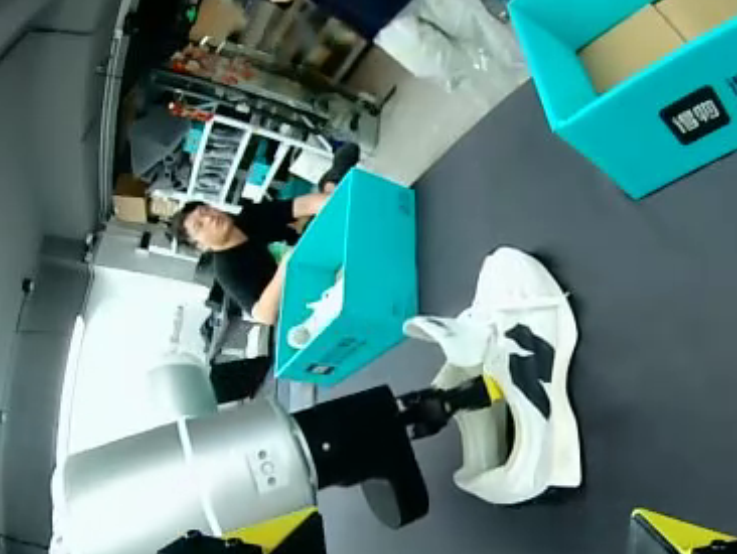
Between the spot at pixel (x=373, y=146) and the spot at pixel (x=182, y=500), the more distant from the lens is the spot at pixel (x=373, y=146).
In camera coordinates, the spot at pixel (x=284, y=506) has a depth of 25 centimetres.
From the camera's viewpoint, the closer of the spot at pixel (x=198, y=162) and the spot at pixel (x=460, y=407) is the spot at pixel (x=460, y=407).
